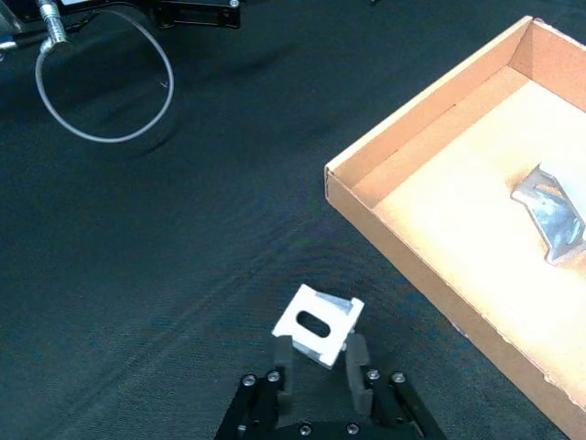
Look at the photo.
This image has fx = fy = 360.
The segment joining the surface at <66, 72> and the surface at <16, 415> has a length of 11 inches.
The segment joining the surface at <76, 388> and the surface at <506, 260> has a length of 11 inches.
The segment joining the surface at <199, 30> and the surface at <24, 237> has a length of 9 inches.
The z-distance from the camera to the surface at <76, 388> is 8 inches.
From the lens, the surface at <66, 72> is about 13 inches away.
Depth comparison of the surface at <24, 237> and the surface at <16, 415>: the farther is the surface at <24, 237>.
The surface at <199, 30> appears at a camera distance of 13 inches.
